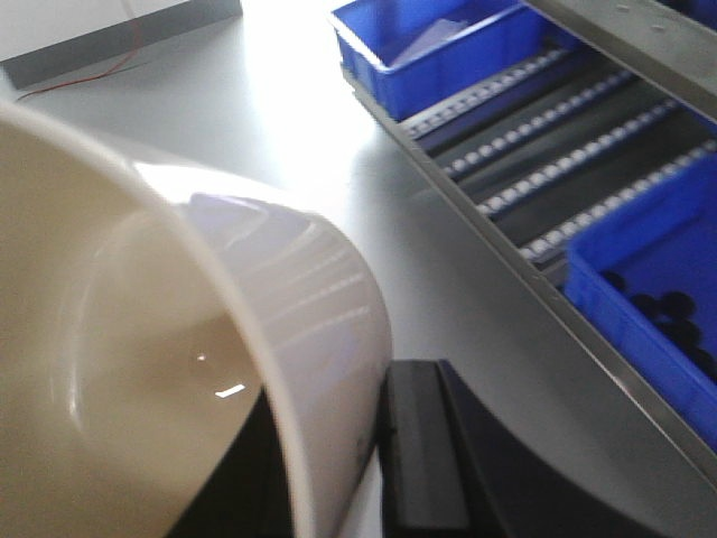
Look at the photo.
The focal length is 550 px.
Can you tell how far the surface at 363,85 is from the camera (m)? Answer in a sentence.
The surface at 363,85 has a depth from the camera of 1.370 meters.

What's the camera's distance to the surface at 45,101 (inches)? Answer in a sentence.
From the lens, the surface at 45,101 is about 75.7 inches away.

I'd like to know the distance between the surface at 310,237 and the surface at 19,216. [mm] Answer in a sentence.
Going straight from the surface at 310,237 to the surface at 19,216 covers 74 millimeters.

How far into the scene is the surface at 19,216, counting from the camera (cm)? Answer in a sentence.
The range from the camera to the surface at 19,216 is 13.3 centimeters.

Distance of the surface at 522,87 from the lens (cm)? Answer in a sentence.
The surface at 522,87 has a depth from the camera of 132.3 centimeters.

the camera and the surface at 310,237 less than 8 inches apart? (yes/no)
yes

